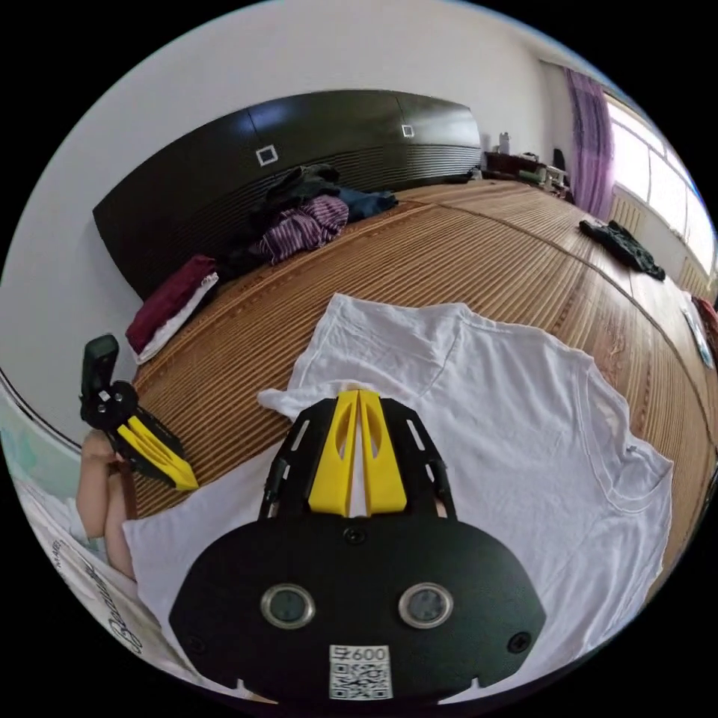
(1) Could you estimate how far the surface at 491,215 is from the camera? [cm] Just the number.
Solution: 51.5
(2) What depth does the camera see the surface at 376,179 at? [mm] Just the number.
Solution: 901
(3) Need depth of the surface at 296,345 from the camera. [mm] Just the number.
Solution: 343
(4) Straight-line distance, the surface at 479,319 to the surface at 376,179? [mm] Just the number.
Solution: 1161
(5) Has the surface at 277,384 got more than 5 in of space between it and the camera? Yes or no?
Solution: Yes
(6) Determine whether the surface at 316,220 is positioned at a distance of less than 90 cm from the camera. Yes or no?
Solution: Yes
